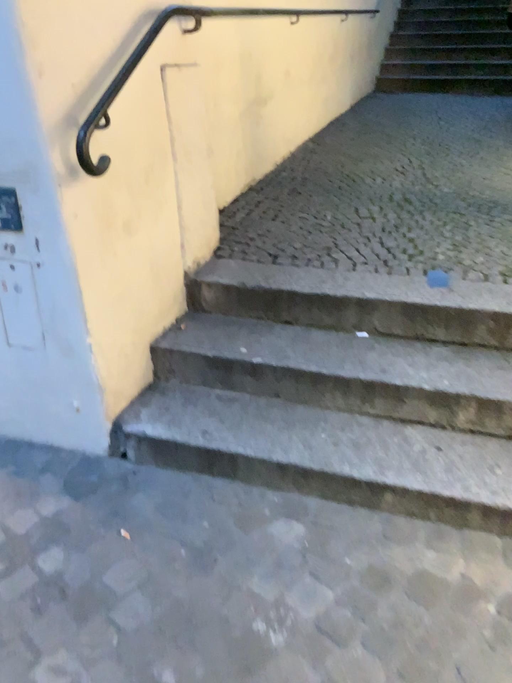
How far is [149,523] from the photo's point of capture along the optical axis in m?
1.63

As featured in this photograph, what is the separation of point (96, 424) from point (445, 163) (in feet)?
9.98

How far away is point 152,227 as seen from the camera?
6.58 ft

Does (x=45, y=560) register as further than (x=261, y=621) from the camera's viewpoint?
Yes

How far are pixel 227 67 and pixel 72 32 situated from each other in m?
1.32

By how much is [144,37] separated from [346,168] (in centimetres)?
214

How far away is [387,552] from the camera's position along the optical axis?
4.95 ft

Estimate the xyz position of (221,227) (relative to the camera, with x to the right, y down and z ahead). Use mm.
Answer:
(-161, -513, 2727)

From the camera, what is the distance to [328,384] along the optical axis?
190 cm

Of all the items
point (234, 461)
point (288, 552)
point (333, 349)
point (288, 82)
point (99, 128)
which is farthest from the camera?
point (288, 82)

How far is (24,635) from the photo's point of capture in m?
1.33

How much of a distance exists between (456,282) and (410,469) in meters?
0.79

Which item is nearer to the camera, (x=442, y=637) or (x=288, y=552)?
(x=442, y=637)

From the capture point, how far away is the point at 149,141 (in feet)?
6.31

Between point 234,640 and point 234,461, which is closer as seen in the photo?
point 234,640

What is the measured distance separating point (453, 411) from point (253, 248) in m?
1.14

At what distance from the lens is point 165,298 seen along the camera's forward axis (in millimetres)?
2129

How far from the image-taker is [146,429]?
1842 millimetres

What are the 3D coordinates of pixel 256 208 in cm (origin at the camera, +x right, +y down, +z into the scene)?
(1, -64, 292)

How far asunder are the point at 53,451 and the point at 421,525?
47.9 inches

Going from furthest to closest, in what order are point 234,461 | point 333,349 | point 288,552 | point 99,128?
point 333,349 → point 234,461 → point 99,128 → point 288,552

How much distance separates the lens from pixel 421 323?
2.02 m

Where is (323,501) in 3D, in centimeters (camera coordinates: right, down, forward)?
(20, 49, 167)
